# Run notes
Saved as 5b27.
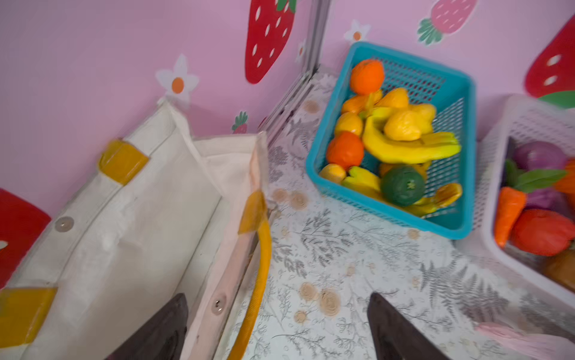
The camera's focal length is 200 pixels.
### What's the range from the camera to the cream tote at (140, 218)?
Approx. 255 mm.

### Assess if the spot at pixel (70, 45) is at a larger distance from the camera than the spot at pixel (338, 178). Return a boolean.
False

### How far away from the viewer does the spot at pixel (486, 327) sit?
Approx. 341 mm.

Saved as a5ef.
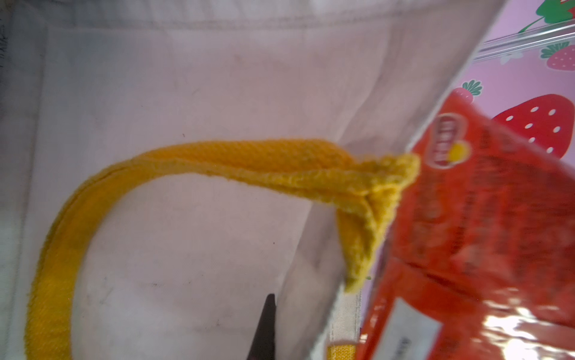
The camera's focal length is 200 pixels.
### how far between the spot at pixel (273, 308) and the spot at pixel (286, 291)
Approx. 19 mm.

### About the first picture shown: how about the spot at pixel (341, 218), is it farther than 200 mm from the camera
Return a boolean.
True

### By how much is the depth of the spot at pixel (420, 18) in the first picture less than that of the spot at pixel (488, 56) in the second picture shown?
204 mm.

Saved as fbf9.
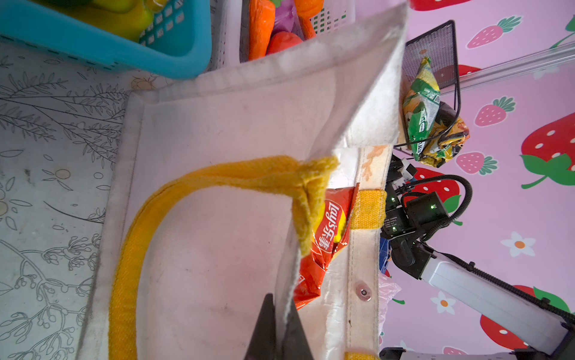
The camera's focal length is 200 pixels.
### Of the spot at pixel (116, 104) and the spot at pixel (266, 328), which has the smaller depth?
The spot at pixel (266, 328).

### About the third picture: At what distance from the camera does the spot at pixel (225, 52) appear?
Approx. 171 mm.

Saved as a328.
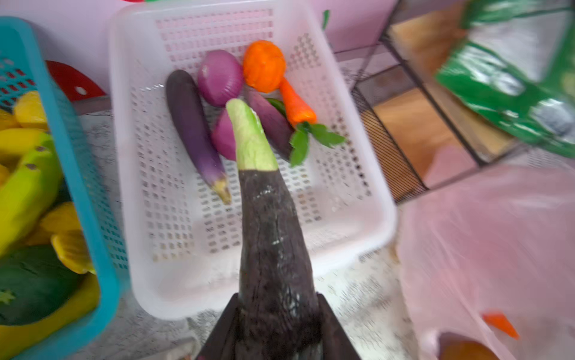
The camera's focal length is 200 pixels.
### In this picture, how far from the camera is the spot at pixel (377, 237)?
Approx. 208 mm.

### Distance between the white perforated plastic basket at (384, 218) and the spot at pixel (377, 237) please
Approx. 21 mm.

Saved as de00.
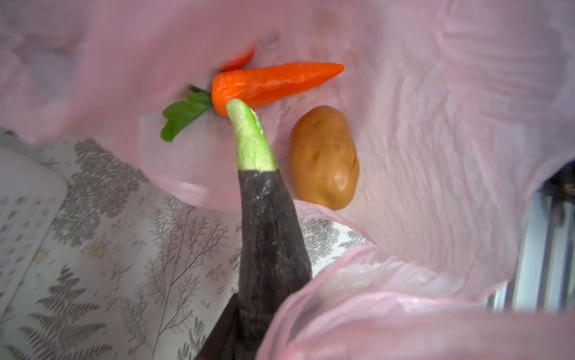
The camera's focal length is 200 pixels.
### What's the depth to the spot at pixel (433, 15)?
Approx. 236 mm.

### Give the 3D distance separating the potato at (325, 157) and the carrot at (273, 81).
Approx. 92 mm.

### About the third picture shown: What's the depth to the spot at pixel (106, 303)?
Approx. 189 mm.

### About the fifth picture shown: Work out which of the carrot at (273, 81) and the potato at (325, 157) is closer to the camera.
The potato.

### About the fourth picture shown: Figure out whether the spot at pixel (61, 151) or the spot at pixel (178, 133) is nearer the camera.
The spot at pixel (61, 151).

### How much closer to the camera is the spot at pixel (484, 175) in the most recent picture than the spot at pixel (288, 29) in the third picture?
99 mm.

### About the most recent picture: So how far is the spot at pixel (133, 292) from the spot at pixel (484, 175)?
Approx. 377 mm.

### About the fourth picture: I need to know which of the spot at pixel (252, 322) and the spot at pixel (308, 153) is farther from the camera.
The spot at pixel (308, 153).

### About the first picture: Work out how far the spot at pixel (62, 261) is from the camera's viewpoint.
Approx. 194 mm.

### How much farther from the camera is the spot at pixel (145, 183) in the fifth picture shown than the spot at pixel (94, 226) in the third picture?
29 mm.

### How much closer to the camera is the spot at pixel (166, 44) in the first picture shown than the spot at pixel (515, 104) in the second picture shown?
359 mm.

